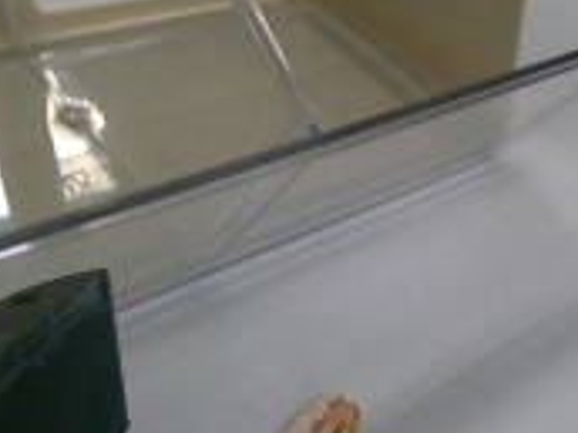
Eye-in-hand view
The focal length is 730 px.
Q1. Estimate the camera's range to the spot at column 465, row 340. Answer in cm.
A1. Close to 20.2 cm.

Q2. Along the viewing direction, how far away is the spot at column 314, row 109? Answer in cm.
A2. The depth is 27.0 cm.

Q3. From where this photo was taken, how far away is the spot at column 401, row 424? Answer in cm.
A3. 17.9 cm.

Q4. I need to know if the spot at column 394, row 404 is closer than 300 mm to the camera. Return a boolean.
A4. true

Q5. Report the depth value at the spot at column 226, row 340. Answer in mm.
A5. The depth is 194 mm.

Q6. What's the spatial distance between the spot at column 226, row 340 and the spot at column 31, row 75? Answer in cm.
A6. Estimated: 12.5 cm.

